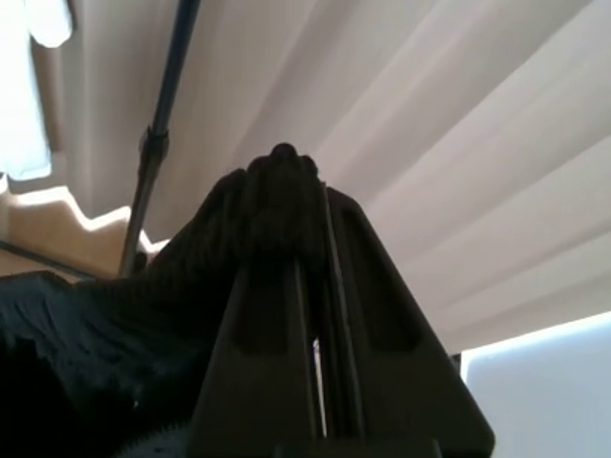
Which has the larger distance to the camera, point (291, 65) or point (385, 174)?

Point (385, 174)

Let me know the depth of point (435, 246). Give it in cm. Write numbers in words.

One hundred eight centimetres

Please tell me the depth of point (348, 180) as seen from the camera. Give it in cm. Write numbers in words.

Ninety-seven centimetres

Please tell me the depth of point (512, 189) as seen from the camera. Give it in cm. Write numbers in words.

Eighty-six centimetres

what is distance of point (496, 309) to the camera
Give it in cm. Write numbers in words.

One hundred twenty-six centimetres

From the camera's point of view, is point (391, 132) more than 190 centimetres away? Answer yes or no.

No

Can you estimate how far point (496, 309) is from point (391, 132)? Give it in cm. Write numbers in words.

Sixty-six centimetres

